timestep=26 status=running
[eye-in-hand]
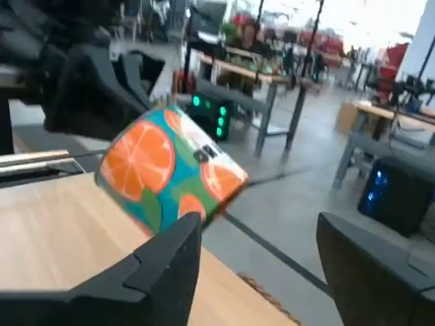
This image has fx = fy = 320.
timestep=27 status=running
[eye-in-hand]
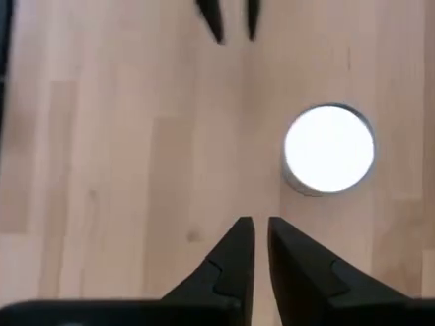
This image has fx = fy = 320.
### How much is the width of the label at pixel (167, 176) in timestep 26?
5.9 cm

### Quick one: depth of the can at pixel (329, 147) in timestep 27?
23.1 cm

